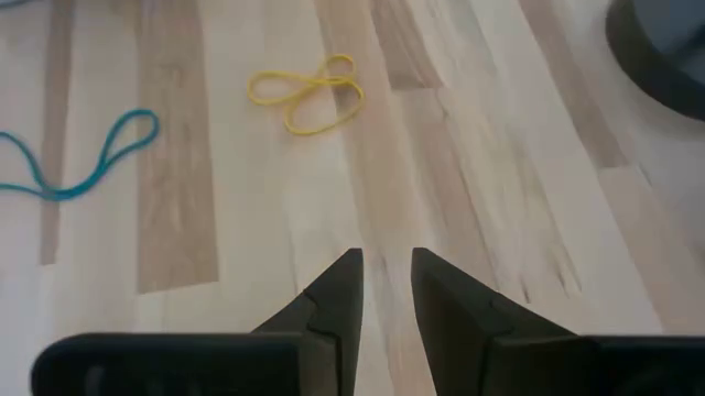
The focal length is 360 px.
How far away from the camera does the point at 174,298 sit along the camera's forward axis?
0.202 metres

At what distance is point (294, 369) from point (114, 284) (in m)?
0.213

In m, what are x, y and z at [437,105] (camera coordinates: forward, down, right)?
(0.262, -0.071, 0.061)

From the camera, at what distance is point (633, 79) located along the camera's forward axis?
0.940 feet

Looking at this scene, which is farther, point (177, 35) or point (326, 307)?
point (177, 35)

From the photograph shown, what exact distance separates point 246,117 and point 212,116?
0.023 metres

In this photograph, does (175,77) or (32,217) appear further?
(175,77)

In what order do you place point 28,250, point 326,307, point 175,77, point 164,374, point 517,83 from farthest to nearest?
point 517,83, point 175,77, point 28,250, point 326,307, point 164,374

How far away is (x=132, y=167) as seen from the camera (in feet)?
0.739

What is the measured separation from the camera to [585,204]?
246mm

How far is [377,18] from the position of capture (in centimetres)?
28.5

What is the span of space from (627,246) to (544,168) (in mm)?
74

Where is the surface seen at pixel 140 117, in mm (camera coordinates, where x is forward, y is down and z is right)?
(237, -56, -144)

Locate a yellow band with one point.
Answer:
(306,90)

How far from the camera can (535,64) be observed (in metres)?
0.284

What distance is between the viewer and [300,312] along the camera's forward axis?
6.5 centimetres

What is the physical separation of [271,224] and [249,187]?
0.095 ft

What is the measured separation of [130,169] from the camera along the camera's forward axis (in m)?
0.224
